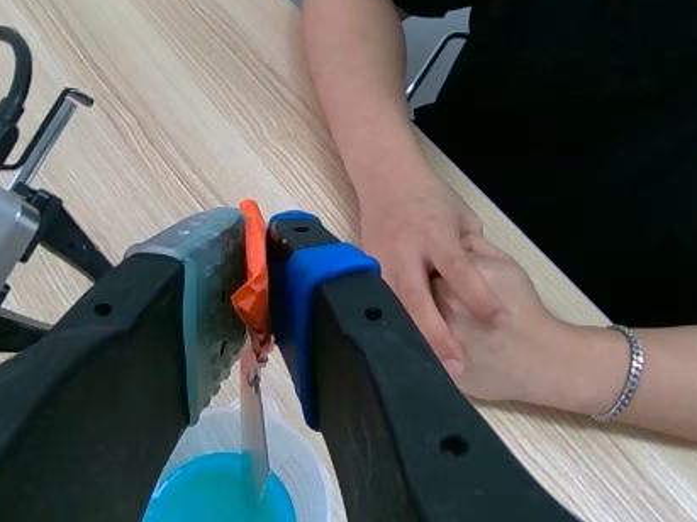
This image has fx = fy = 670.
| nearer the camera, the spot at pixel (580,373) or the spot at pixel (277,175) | spot at pixel (580,373) |
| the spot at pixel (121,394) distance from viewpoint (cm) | 8.4 |
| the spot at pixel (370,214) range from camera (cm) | 49.7 |
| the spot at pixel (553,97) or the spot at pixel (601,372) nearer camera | spot at pixel (601,372) |
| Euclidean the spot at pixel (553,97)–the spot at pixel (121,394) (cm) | 53.5 |
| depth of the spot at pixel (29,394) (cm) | 7.0 |
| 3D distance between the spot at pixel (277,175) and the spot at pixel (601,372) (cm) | 27.9 |
